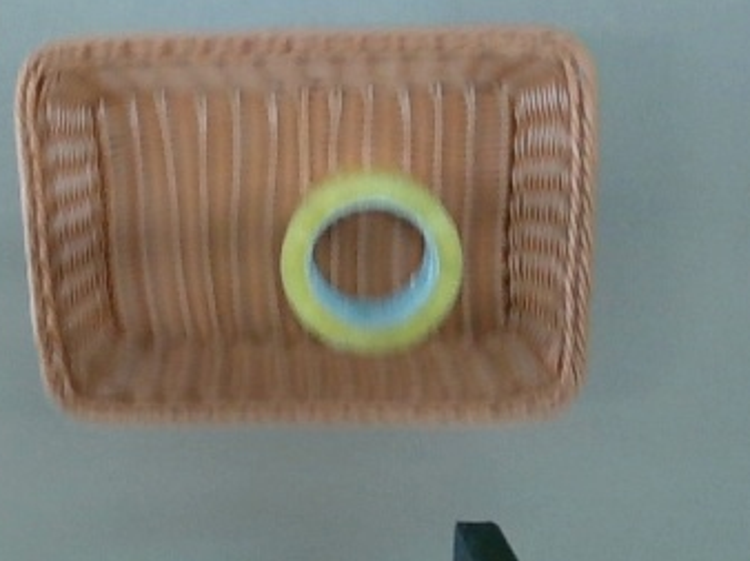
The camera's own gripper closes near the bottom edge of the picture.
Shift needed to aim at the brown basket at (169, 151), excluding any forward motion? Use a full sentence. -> The horizontal and vertical correction to target the brown basket is 4.9 cm to the left and 7.0 cm up.
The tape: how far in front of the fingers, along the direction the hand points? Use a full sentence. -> Counting only the direction the gripper points, the tape is ahead of the jaw tips by 37.2 cm.
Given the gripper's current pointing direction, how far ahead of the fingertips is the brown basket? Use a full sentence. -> The axial distance from the jaws to the brown basket is 41.4 cm.
